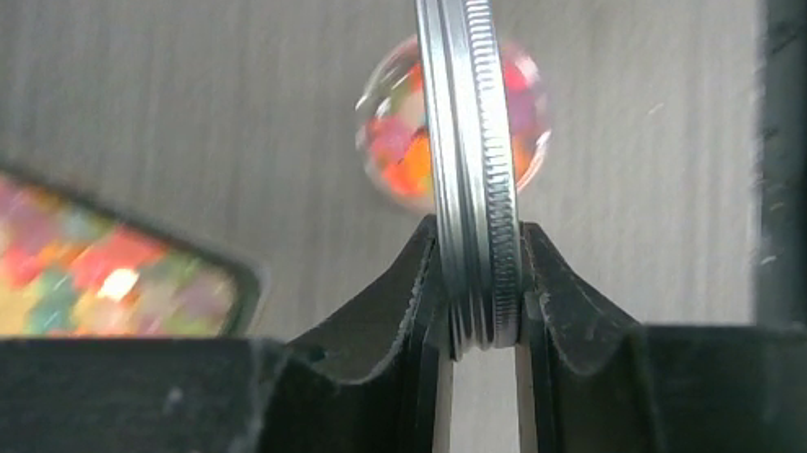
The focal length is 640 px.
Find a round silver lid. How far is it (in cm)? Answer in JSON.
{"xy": [471, 158], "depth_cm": 9.4}
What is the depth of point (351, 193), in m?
0.323
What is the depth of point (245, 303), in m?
0.293
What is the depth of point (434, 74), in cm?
9.4
